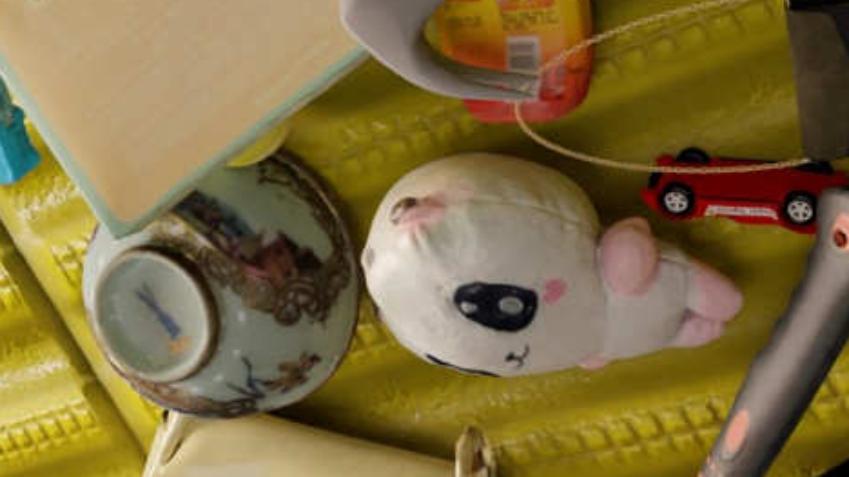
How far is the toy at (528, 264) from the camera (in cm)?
80.9
